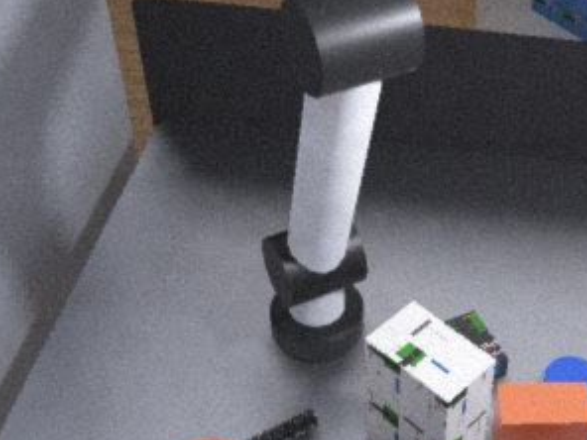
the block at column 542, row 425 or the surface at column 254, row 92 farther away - The surface at column 254, row 92.
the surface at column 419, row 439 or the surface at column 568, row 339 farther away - The surface at column 568, row 339.
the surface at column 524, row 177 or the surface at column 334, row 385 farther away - The surface at column 524, row 177.
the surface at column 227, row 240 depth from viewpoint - 123.7 centimetres.
